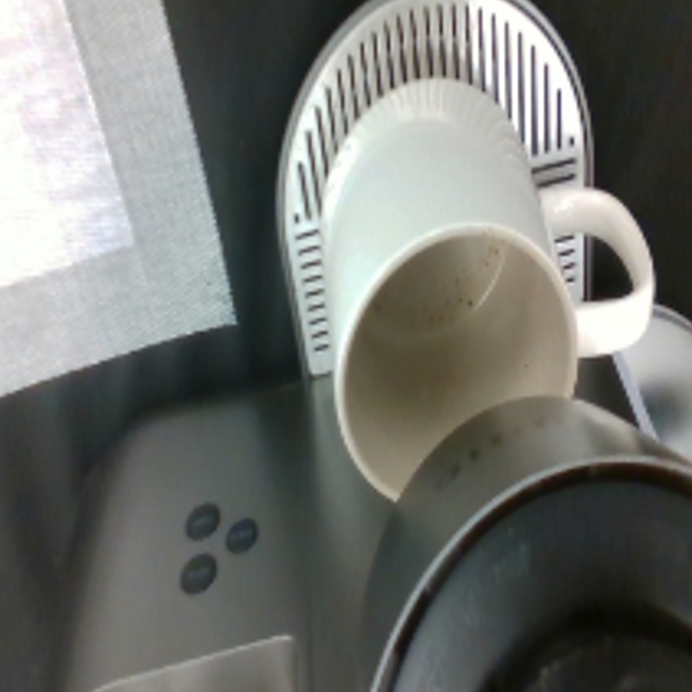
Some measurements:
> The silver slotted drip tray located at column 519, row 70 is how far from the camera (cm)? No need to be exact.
Approximately 36 cm.
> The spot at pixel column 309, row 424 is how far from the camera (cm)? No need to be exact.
Approximately 40 cm.
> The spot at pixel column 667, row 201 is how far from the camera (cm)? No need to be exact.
Approximately 41 cm.
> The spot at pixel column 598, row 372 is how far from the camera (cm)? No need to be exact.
Approximately 38 cm.
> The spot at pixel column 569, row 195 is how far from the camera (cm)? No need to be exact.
Approximately 36 cm.
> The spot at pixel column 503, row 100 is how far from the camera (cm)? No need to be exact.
Approximately 36 cm.
